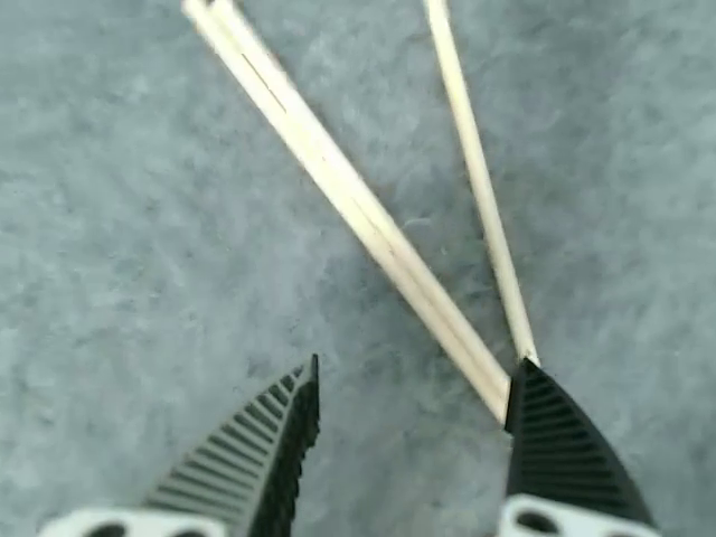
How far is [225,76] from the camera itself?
5.27 inches

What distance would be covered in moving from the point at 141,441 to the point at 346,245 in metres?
0.092

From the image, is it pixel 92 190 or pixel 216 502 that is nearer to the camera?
pixel 216 502

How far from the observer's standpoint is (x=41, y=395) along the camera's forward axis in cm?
15.7

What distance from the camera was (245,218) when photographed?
14.5 centimetres

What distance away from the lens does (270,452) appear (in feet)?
0.302

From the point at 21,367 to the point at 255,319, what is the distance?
0.072 meters

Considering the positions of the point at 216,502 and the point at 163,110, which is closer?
the point at 216,502

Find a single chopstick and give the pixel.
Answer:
[476,168]

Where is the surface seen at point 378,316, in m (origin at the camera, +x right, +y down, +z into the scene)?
(0.010, 0.017, 0.157)

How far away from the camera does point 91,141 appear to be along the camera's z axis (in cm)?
13.6

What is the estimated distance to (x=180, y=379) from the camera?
15.9 centimetres

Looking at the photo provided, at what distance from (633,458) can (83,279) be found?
19.2cm

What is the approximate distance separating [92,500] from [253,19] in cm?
15.9

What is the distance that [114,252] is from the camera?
0.146 m

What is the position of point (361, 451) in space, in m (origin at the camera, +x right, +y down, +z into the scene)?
(0.005, 0.064, 0.172)

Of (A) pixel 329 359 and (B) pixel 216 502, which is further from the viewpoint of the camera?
(A) pixel 329 359

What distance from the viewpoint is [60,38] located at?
12.9 centimetres
